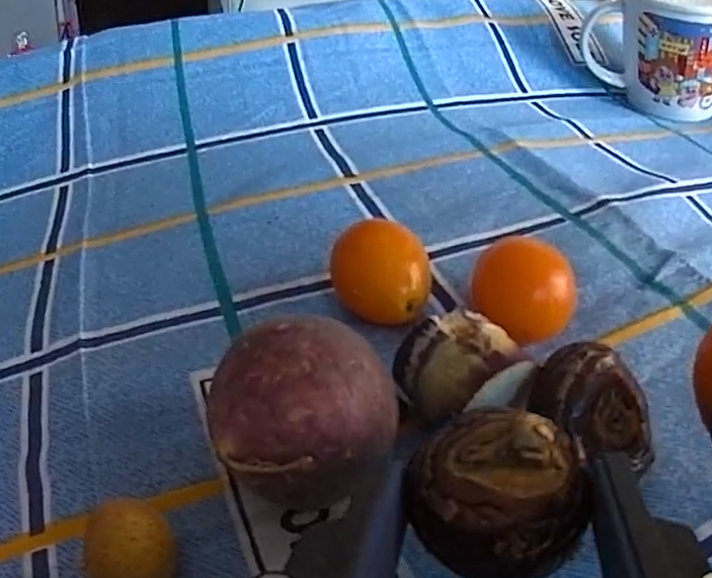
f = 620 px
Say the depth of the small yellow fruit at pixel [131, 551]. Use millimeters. Approx. 129 millimeters.
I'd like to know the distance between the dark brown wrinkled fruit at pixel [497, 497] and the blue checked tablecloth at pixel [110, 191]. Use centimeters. Approx. 28.4 centimeters.
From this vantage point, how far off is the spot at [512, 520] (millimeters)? Approx. 104 millimeters.
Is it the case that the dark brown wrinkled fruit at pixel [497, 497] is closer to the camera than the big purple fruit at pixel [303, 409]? Yes.
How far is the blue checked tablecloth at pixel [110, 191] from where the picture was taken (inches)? Approx. 12.6 inches.
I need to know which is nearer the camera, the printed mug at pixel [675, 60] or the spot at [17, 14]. The printed mug at pixel [675, 60].
